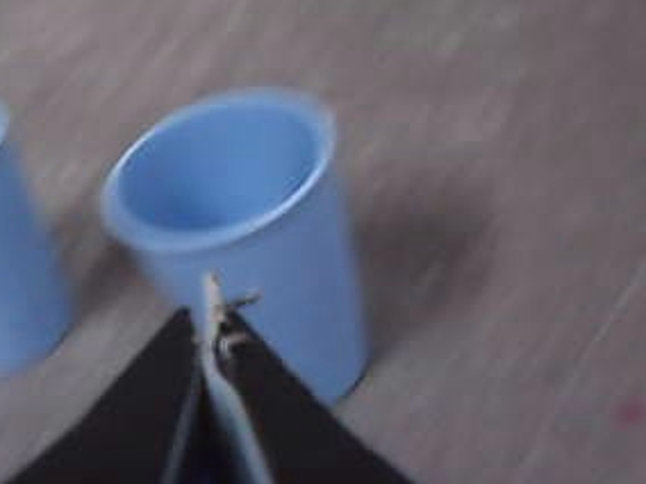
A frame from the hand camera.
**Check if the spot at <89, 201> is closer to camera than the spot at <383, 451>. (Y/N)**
N.

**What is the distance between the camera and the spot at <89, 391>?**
0.439m.

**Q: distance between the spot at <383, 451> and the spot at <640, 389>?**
0.091m.

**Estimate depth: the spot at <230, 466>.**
0.104m.

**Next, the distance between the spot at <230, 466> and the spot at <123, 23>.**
0.618m.

